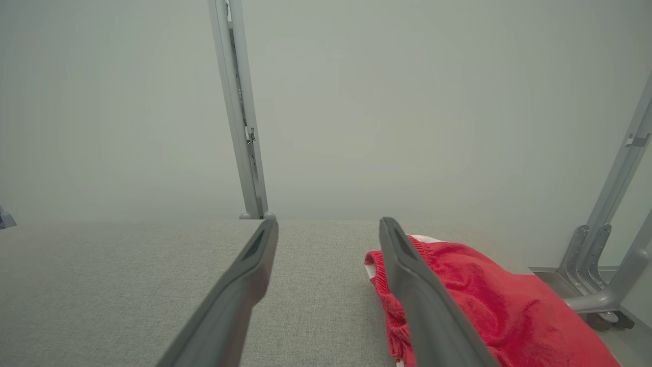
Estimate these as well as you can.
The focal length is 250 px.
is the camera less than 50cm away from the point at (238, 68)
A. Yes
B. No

B

